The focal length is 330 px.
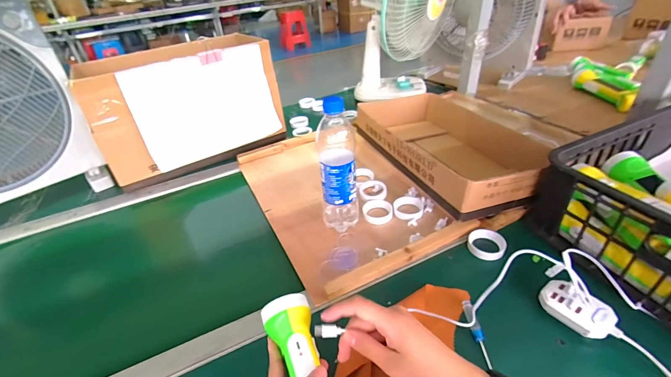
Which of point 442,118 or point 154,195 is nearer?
point 154,195

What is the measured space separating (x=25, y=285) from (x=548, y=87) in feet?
5.069

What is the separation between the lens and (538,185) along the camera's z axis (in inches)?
20.90

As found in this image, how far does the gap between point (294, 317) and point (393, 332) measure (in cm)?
10.6

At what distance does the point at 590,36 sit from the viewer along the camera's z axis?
51.37 inches

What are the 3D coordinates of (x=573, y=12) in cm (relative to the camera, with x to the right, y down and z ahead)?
(91.3, -67.4, 127.8)

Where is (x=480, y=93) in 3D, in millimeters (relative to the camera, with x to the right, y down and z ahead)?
(491, -322, 1119)

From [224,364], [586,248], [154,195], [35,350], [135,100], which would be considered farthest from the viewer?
[35,350]

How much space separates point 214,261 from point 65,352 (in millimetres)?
458

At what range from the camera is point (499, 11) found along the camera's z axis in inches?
37.36

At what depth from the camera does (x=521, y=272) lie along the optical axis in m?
0.494

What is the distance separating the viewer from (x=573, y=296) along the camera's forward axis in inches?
15.93

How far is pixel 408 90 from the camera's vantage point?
3.378 feet

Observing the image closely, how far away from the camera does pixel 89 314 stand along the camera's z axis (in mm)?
872

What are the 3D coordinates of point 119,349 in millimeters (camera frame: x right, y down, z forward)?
(-630, 469, 941)

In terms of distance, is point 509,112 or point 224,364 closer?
point 224,364

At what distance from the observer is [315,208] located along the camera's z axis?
0.645 meters

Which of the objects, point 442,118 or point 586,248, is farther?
point 442,118

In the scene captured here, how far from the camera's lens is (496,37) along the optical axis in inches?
39.00

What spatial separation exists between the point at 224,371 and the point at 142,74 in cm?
56.9

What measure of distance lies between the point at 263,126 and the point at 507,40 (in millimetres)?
785

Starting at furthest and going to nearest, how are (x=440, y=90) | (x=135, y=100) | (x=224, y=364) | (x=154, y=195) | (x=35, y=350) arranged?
(x=440, y=90) > (x=35, y=350) > (x=154, y=195) > (x=135, y=100) > (x=224, y=364)

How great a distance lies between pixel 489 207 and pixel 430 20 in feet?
2.025
